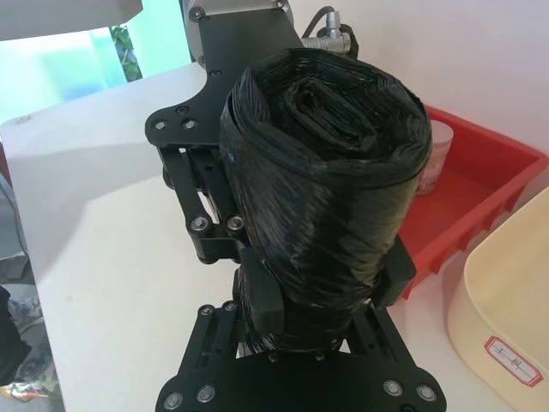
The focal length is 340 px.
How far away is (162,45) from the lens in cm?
148.6

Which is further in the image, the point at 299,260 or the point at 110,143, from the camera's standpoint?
the point at 110,143

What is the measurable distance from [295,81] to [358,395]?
96mm

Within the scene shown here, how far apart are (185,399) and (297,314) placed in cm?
3.9

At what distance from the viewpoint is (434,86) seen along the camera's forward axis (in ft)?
1.449

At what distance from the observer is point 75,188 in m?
0.480

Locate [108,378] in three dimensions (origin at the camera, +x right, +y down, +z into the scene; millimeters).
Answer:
(-144, 148, 287)

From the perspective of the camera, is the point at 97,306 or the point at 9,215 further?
the point at 9,215

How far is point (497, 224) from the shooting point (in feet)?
1.187

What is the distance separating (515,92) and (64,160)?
626mm

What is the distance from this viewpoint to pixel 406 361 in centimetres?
11.8

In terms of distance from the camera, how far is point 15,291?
3.929ft

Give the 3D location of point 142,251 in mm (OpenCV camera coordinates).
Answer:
(-154, 54, 390)

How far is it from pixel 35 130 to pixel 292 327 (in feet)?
2.266

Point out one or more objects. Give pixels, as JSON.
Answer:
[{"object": "roll", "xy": [326, 164]}]

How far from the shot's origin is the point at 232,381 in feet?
0.331

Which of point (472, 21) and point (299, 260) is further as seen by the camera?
point (472, 21)

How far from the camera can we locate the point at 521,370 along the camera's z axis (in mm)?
212
